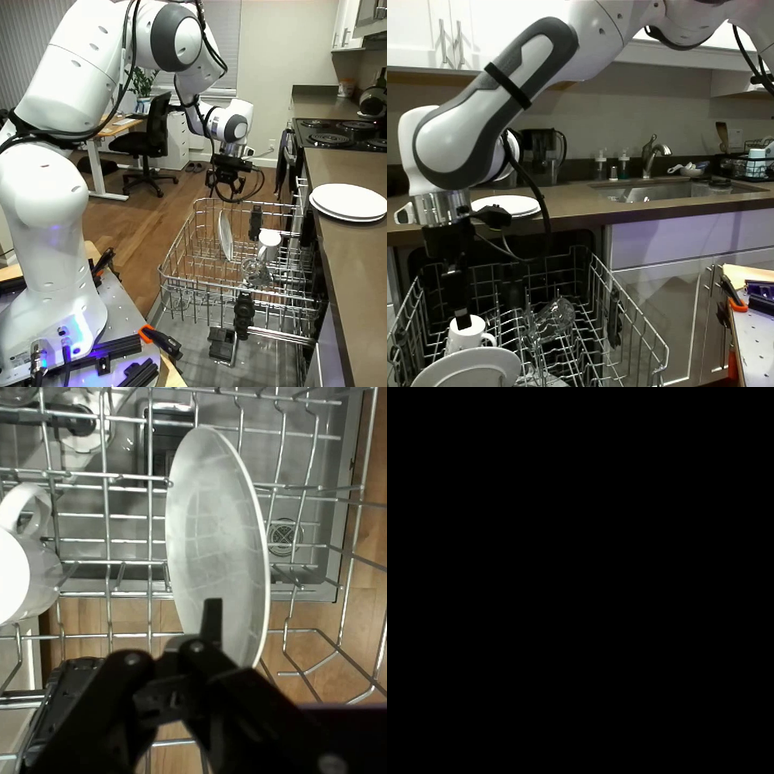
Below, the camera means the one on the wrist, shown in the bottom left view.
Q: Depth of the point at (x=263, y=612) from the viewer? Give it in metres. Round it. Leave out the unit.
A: 0.24
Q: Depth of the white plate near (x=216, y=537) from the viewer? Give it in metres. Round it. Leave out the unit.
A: 0.30
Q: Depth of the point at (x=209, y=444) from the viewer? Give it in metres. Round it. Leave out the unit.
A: 0.28
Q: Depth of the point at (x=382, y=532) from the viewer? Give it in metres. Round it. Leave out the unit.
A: 1.05
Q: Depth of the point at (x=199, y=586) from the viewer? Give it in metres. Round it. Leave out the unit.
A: 0.35
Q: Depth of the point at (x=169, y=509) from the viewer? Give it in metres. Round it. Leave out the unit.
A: 0.38
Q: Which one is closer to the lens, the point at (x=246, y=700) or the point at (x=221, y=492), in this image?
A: point at (x=246, y=700)
